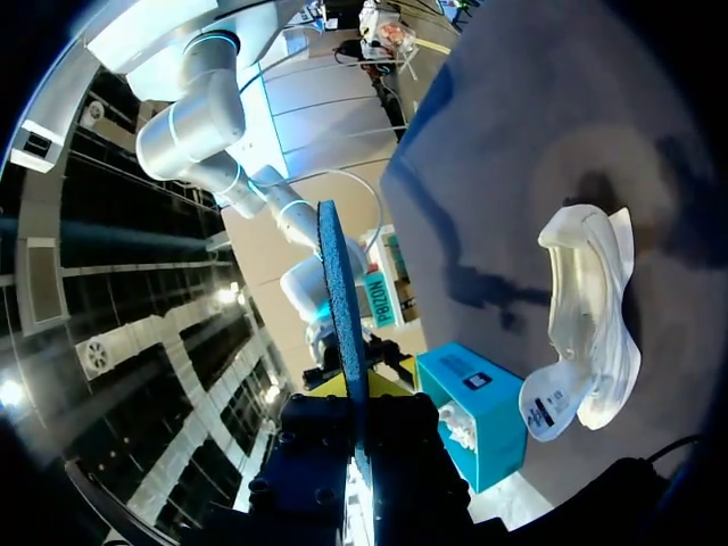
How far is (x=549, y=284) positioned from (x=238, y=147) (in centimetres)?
195.4

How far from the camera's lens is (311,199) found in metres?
2.007

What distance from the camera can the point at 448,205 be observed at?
20.50 inches

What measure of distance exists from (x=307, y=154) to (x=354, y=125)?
555 millimetres

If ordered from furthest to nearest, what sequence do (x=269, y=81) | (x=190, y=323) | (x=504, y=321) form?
(x=190, y=323)
(x=269, y=81)
(x=504, y=321)

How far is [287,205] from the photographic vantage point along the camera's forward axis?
539 mm

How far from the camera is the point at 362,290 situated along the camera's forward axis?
1.791 meters

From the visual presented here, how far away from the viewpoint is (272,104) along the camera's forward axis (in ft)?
6.031

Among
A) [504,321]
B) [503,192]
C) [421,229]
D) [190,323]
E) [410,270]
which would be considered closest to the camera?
[503,192]

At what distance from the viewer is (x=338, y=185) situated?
2.017 m

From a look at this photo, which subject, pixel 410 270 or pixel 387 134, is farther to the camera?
pixel 387 134

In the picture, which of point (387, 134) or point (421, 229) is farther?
point (387, 134)

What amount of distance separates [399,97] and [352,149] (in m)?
0.744

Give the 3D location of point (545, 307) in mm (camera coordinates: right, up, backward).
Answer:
(295, -46, -303)

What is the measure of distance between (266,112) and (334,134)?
80.4 cm

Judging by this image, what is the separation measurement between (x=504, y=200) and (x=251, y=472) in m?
7.094

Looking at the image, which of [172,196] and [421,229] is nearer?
[421,229]

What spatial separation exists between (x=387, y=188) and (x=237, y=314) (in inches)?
272.89

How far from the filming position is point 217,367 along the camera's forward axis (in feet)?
15.914

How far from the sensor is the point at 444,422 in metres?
0.685

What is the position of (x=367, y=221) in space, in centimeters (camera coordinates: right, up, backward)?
(5.4, 51.3, -211.0)

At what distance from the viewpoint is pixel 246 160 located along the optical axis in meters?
1.531

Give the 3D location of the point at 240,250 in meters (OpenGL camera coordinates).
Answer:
(-1.111, 0.256, -1.999)
